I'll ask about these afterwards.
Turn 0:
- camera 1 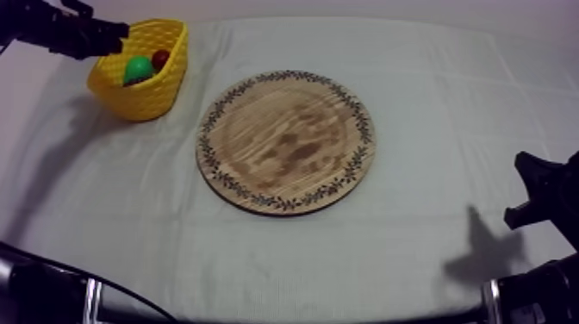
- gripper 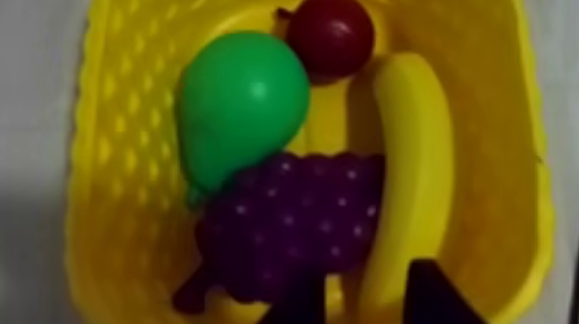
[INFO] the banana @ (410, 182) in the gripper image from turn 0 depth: 0.273 m
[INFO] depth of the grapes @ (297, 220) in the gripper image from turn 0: 0.266 m
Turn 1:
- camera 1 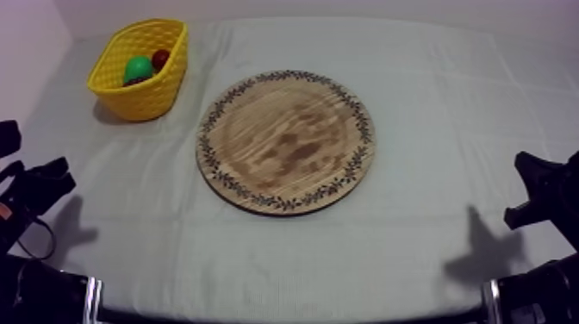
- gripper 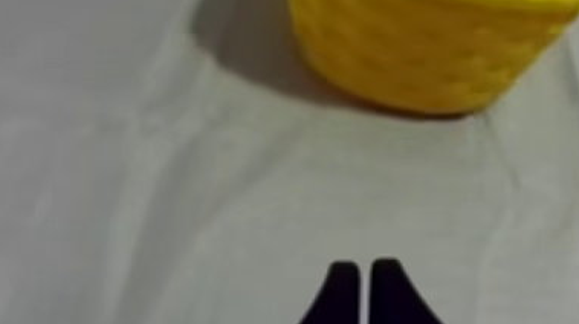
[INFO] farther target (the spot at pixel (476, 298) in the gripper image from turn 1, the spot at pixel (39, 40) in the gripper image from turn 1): the spot at pixel (39, 40) in the gripper image from turn 1
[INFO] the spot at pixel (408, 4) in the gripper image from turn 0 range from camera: 0.329 m
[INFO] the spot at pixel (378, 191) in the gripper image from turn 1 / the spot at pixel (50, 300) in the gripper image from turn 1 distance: 0.184 m
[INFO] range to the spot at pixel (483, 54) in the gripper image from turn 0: 0.276 m
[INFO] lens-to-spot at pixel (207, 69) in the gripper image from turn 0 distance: 0.302 m
